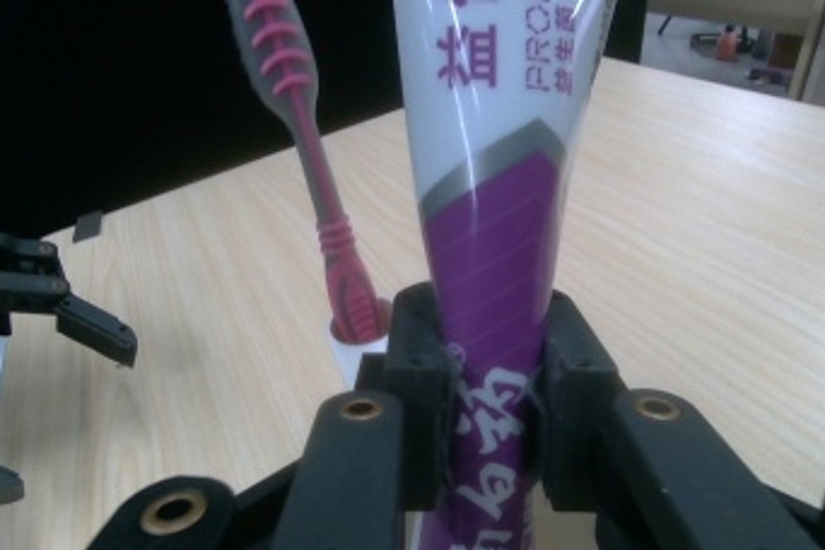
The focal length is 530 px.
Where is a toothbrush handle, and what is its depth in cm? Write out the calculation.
Location: (348, 285)
Opposite edges: (332, 223), (361, 340)
Apparent size = sqrt((361 - 332)**2 + (340 - 223)**2) = 121 px
Real size ~ 2.8 cm
Distance = focal length * real size / apparent size = 530 * 2.8 / 121 = 12.3 cm
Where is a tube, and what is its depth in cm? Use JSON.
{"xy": [498, 54], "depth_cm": 7.2}
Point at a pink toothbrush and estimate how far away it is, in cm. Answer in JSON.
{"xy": [271, 37], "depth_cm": 9.9}
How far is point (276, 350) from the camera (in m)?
0.279
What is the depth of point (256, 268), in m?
0.343
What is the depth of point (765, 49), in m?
2.211
